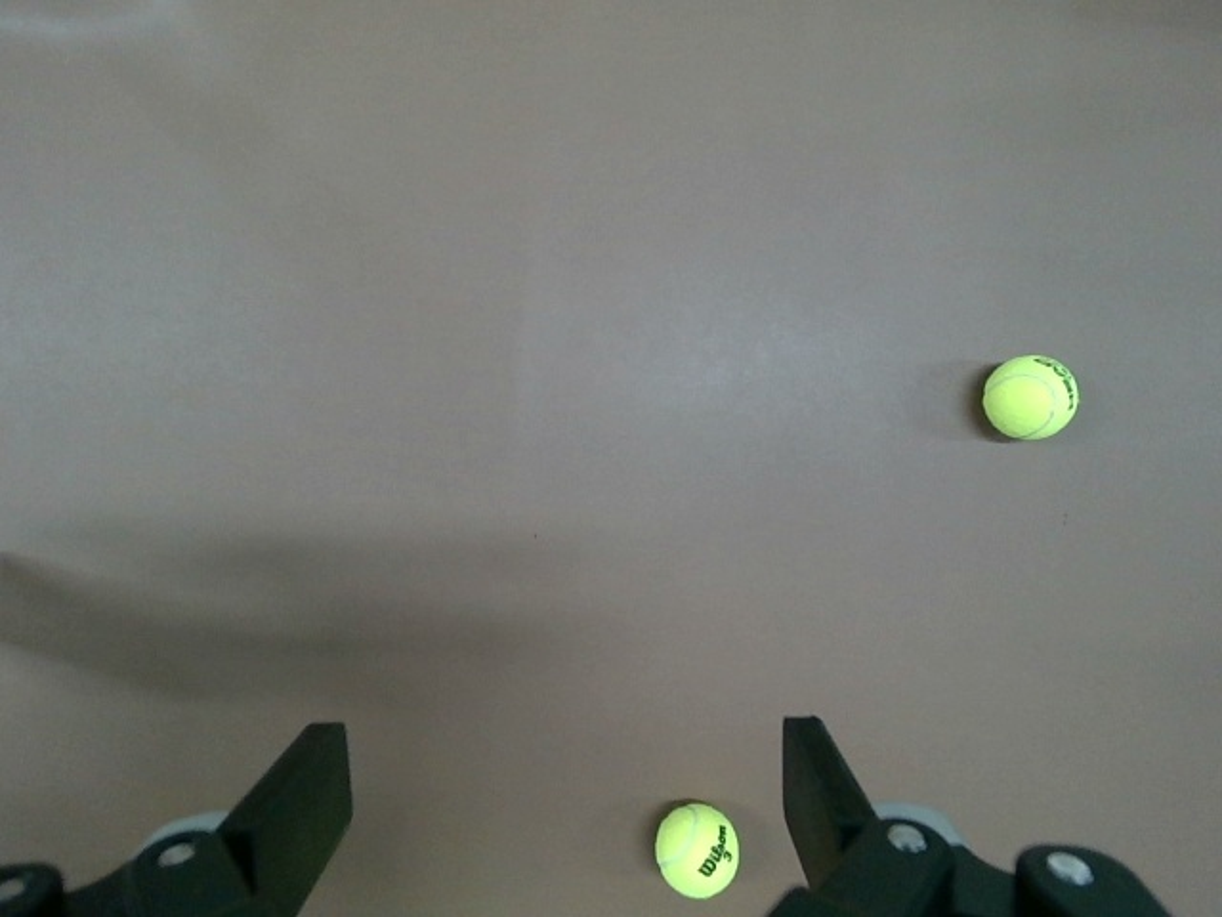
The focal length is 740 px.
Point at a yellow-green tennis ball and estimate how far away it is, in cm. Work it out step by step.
Pixel: (697, 841)
Edge pixels: (666, 881), (727, 820)
Apparent span = sqrt((727 - 666)^2 + (881 - 820)^2) = 86 px
True span: about 6.7 cm
Depth = focal length * true span / apparent span = 740 * 6.7 / 86 = 57.7 cm
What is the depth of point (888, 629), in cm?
62.3
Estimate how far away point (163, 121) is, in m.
0.607
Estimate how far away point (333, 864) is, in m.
0.640
